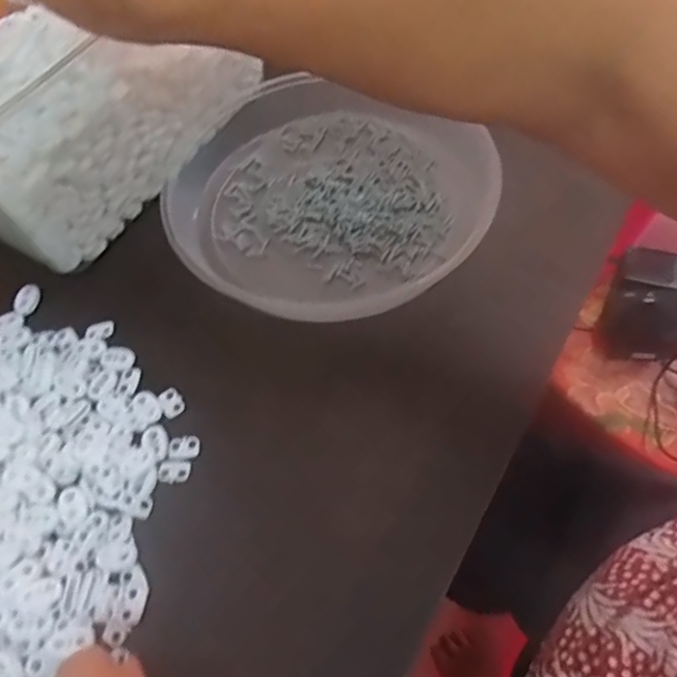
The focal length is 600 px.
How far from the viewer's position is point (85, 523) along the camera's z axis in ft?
1.12

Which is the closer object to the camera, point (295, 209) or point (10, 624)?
point (10, 624)

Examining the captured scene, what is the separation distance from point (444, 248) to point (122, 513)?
10.63 inches

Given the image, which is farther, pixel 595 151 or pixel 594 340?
pixel 594 340

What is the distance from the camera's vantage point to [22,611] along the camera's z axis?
0.31 m

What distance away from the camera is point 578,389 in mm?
710

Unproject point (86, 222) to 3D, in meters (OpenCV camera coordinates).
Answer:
(-0.177, -0.082, 0.425)

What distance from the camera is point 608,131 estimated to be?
24.7cm

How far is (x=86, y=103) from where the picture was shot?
1.260ft

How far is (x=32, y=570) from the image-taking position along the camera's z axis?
1.070 feet

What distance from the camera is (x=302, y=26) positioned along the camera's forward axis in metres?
0.27

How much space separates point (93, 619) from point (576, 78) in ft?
1.13

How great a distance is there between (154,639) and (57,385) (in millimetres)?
169

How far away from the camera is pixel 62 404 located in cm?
38.1

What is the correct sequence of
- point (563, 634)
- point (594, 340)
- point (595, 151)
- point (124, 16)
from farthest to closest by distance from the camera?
point (594, 340), point (563, 634), point (124, 16), point (595, 151)

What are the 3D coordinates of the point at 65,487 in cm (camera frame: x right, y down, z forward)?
(-16.0, 8.8, 35.5)

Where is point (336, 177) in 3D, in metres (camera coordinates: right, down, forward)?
(-0.001, -0.126, 0.472)

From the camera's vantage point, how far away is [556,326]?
0.48 m

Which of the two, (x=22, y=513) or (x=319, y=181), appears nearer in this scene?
(x=22, y=513)

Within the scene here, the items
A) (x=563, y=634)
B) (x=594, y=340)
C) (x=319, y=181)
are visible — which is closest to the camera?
(x=563, y=634)

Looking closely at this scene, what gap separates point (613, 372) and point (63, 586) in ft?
2.04

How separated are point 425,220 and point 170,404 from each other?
220 mm

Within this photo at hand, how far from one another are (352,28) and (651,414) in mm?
583
